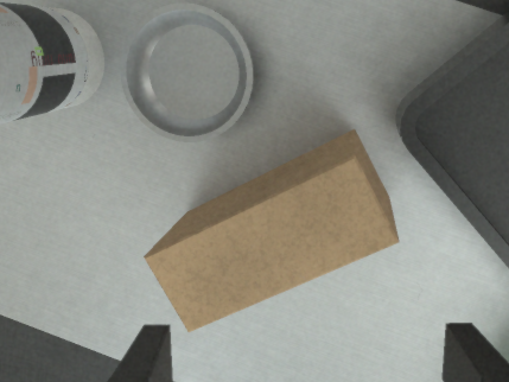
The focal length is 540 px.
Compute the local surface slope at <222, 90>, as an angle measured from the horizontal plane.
0 degrees
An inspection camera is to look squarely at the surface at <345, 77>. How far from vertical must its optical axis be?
0 degrees
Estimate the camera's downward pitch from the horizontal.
71 degrees
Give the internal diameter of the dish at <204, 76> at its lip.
5.1 centimetres
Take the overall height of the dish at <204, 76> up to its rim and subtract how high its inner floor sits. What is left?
1.1 centimetres
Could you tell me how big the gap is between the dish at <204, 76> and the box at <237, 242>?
2.5 centimetres
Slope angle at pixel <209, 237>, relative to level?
0 degrees
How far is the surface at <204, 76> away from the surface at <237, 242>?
7.9 centimetres
